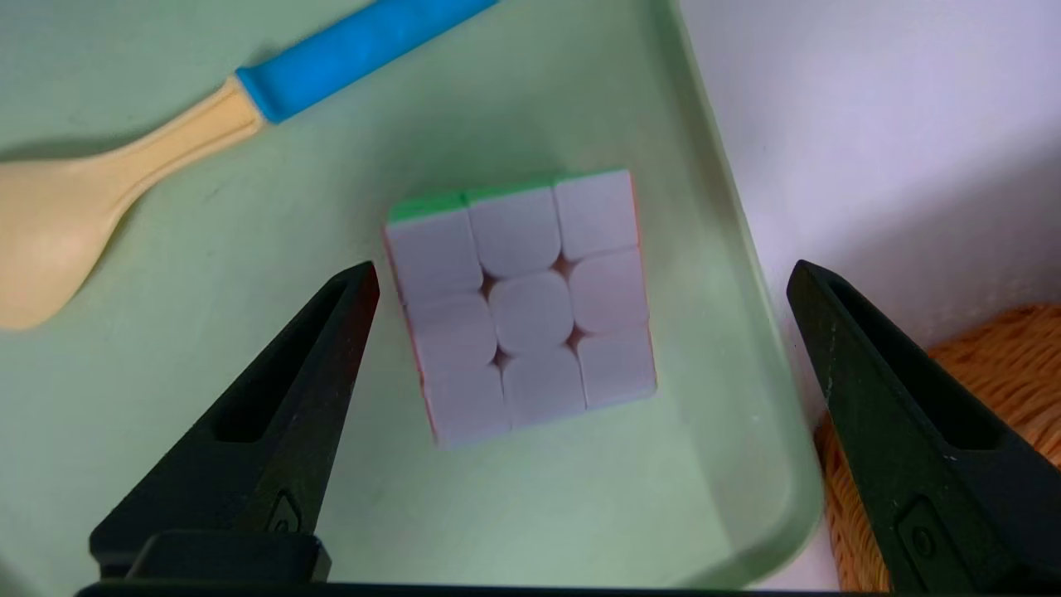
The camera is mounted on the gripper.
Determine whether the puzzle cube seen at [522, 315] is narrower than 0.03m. no
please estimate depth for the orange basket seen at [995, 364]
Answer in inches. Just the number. 8.0
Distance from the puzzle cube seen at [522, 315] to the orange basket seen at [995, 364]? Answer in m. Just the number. 0.199
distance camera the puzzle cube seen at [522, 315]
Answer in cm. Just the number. 12.0
